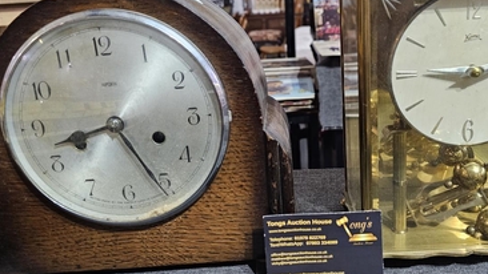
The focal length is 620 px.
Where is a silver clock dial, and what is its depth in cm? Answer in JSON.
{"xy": [115, 116], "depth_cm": 45.4}
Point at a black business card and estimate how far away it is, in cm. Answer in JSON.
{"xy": [323, 249], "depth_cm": 46.5}
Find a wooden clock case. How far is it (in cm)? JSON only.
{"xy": [172, 241], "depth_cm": 47.9}
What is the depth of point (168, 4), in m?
0.442
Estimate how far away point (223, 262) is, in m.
0.499
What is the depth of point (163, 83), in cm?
45.0
